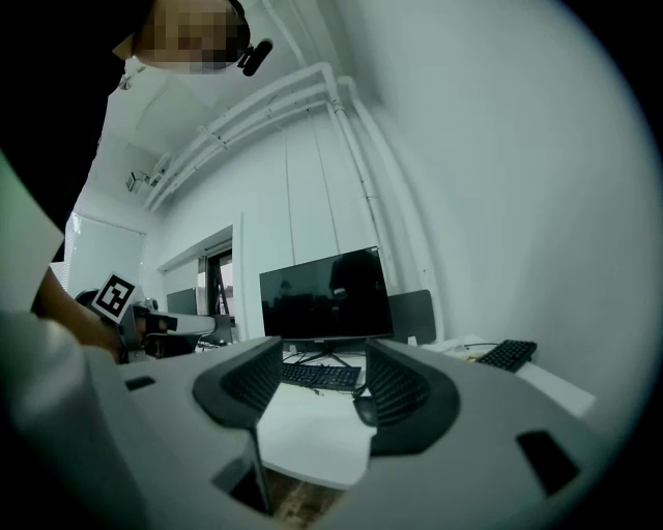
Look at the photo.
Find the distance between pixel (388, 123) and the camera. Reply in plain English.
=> Depth: 91.7 cm.
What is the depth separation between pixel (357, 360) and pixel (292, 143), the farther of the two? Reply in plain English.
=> About 57.9 cm further away.
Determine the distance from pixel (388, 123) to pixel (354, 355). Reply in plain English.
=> Straight line: 157.2 cm.
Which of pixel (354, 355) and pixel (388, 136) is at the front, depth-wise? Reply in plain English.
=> Pixel (354, 355) is closer.
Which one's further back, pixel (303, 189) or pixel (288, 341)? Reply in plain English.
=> Pixel (303, 189) is more distant.
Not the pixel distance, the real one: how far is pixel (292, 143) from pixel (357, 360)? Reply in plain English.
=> 168.3 cm
